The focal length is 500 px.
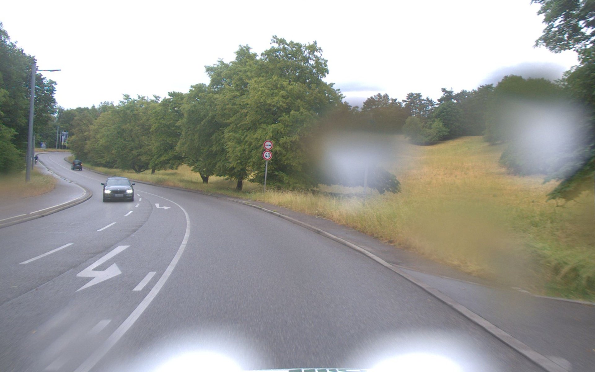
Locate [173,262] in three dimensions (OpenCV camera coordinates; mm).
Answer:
(-2449, 1429, 9494)

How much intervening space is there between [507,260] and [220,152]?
3740 cm

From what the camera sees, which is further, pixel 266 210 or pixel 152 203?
pixel 152 203

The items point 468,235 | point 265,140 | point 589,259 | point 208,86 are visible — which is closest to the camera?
point 589,259

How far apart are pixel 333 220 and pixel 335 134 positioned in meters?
19.2

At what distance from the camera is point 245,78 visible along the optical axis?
43.9m

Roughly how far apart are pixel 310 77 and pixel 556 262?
3272cm

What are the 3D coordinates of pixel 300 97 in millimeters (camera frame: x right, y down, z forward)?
(-152, -6451, 39475)

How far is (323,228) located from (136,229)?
19.3ft

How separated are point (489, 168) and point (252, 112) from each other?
146 ft

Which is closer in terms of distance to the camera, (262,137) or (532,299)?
(532,299)

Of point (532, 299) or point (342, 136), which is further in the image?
point (342, 136)

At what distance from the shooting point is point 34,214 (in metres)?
20.9

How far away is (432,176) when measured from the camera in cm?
6321

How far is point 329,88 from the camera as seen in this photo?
37.6 m

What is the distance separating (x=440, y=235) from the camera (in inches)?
458

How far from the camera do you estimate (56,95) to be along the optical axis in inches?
2462

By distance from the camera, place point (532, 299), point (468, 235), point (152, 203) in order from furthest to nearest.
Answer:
point (152, 203) > point (468, 235) > point (532, 299)

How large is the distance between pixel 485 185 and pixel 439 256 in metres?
42.1

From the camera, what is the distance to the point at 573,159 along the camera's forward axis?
13214mm

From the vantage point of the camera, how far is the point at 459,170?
68057mm

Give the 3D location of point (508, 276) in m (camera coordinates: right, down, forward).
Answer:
(3.42, 1.47, 8.30)

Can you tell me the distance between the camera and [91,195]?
120ft
